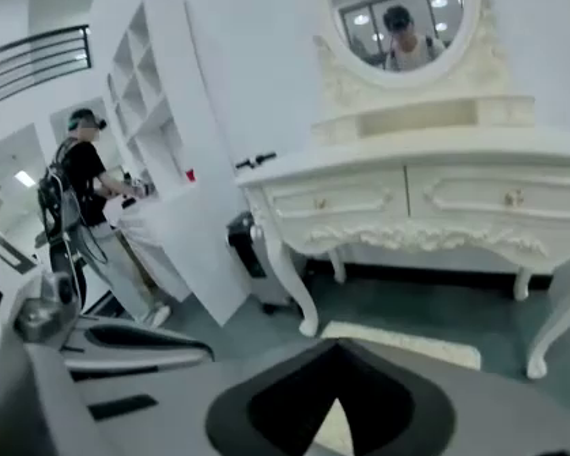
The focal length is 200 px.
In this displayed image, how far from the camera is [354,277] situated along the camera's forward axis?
1.113 m

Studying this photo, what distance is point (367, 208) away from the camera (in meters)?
0.433

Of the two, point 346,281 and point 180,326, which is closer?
point 346,281

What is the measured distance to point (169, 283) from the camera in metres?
1.556

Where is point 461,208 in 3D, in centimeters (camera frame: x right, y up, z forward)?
(33.4, 4.0, 29.7)

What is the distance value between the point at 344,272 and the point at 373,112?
2.760 ft

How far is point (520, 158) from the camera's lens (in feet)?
0.587

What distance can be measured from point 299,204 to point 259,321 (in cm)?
87.3

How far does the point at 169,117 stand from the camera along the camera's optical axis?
4.387ft

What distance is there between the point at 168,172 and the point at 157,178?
0.099 metres

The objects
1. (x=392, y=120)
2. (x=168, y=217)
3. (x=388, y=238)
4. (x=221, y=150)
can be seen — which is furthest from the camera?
(x=221, y=150)

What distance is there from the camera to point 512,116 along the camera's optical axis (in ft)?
0.948

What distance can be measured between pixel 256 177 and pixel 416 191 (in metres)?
0.408

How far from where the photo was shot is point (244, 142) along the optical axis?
1.090 meters

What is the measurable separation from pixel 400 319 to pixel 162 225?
1210 millimetres

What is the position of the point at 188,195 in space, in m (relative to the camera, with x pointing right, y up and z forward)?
(-0.513, 0.169, 1.083)

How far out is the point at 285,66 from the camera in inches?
29.85

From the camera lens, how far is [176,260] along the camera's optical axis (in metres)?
1.047

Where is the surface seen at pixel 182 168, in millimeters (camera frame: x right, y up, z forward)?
(-800, 454, 1560)

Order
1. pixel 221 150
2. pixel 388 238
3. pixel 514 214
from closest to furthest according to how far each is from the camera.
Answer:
pixel 514 214
pixel 388 238
pixel 221 150

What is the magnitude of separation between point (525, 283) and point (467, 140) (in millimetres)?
781

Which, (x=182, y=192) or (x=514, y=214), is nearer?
(x=514, y=214)

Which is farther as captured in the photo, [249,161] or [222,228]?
[222,228]
